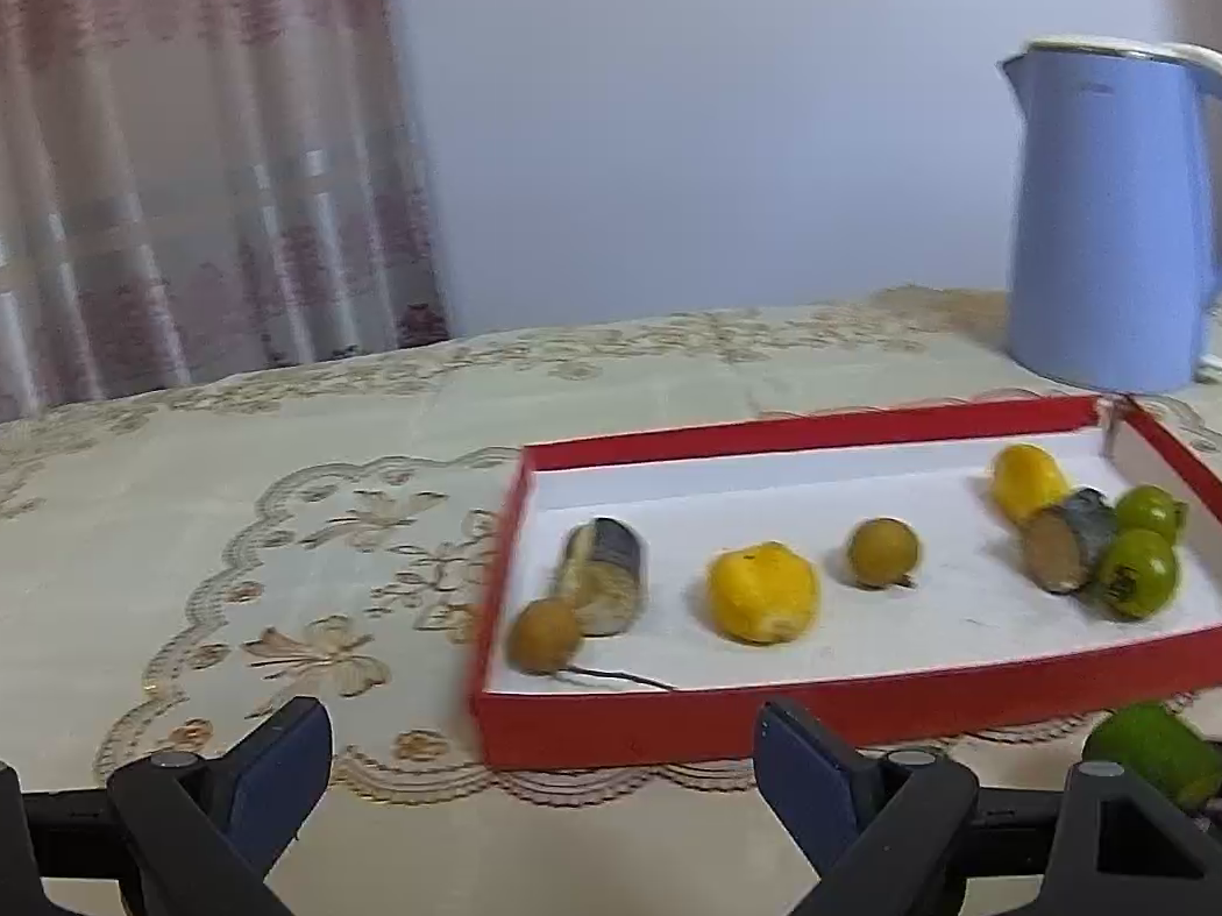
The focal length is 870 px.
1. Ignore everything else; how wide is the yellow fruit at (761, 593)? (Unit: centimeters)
4.3 cm.
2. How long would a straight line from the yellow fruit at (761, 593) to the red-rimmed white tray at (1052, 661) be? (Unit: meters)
0.110 m.
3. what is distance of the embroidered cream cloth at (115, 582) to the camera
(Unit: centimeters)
42.9 cm.
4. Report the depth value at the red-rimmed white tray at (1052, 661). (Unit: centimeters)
23.8 cm.
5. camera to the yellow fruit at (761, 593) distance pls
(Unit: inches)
12.2 in.
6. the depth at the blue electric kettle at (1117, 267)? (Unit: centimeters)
45.5 cm.
